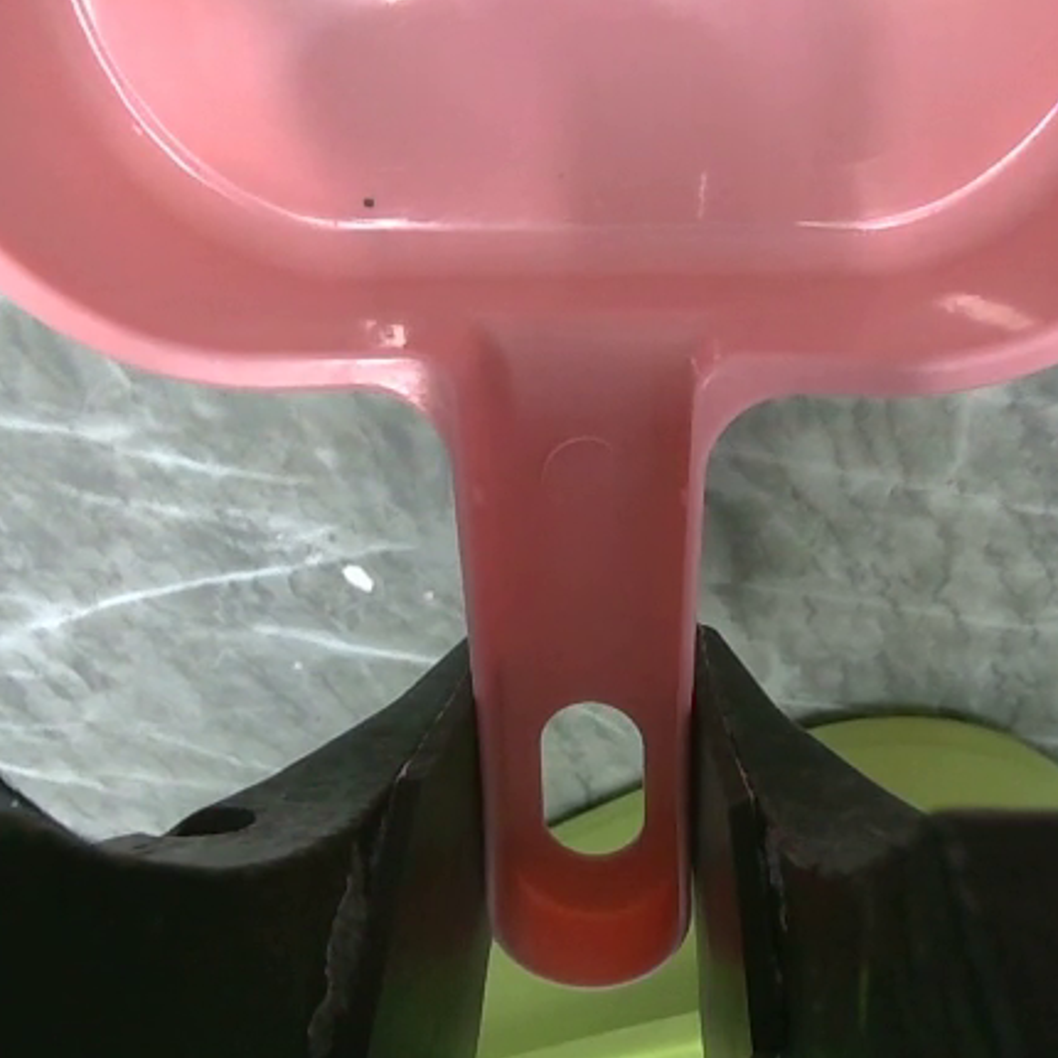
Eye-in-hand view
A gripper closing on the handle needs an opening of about 1.0 inches.
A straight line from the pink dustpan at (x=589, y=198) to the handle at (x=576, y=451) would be 1.4 inches long.
